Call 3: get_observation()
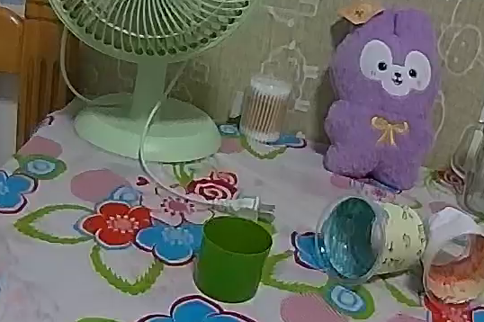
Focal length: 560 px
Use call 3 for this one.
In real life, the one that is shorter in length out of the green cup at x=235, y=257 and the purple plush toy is the green cup.
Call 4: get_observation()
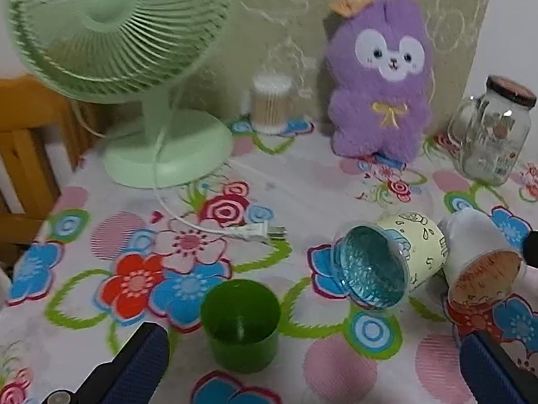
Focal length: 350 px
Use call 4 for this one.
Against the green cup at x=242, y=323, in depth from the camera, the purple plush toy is farther.
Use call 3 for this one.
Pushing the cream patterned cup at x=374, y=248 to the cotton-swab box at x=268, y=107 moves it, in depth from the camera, farther
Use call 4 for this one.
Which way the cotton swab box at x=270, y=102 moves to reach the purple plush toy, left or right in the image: right.
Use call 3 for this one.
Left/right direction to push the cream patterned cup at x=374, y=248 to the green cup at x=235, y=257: left.
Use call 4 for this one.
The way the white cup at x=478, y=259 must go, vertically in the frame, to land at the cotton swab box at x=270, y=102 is up.
